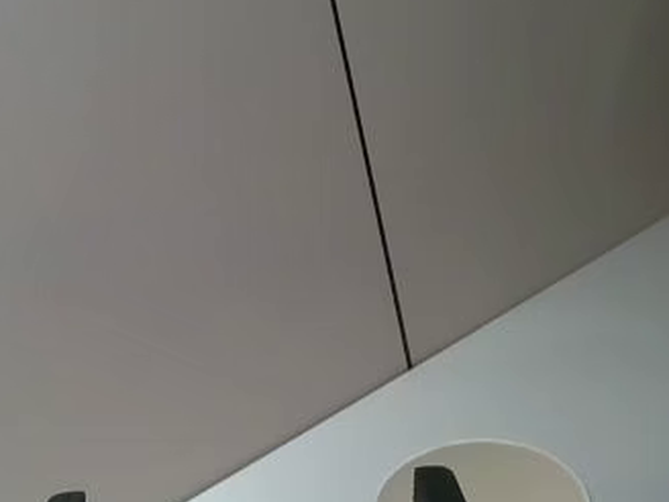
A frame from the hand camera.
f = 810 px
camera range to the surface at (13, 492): 46.9 cm
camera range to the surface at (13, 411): 45.9 cm
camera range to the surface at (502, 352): 64.2 cm
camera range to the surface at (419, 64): 59.4 cm
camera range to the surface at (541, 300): 70.4 cm
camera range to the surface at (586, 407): 57.1 cm
